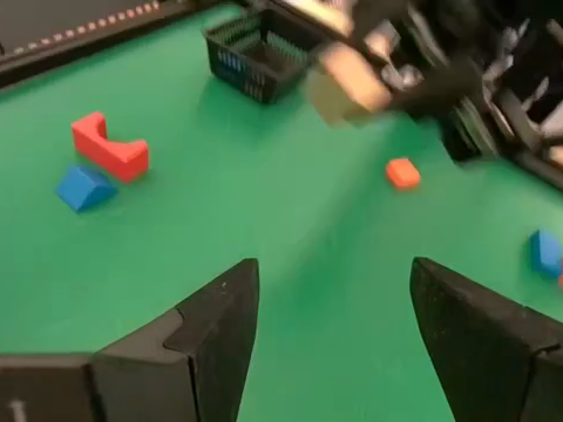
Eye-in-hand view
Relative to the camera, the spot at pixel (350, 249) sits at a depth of 371 millimeters.
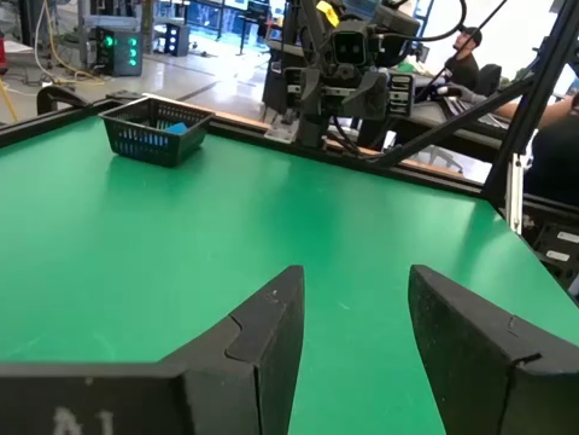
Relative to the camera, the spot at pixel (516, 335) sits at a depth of 63 millimeters.
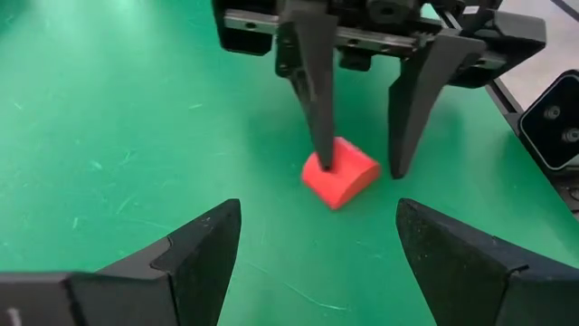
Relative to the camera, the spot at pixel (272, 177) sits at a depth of 179 millimeters.
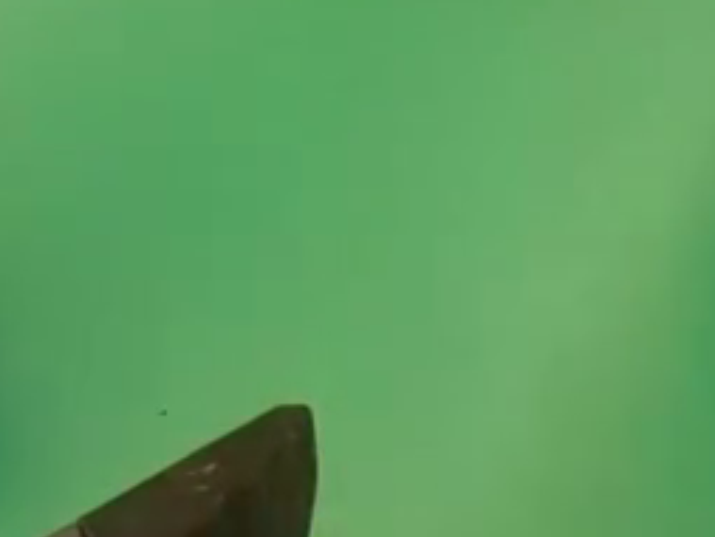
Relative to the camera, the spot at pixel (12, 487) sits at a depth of 266 millimeters.
